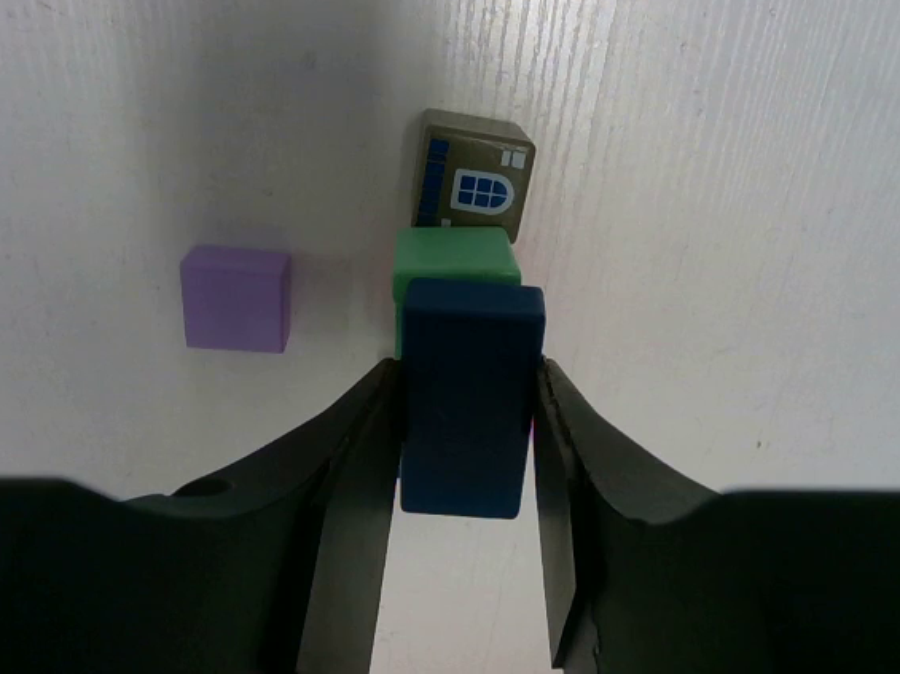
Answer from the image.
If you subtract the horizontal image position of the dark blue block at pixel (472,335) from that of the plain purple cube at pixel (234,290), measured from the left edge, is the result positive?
no
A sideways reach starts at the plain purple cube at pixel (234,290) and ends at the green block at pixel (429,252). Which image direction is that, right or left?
right
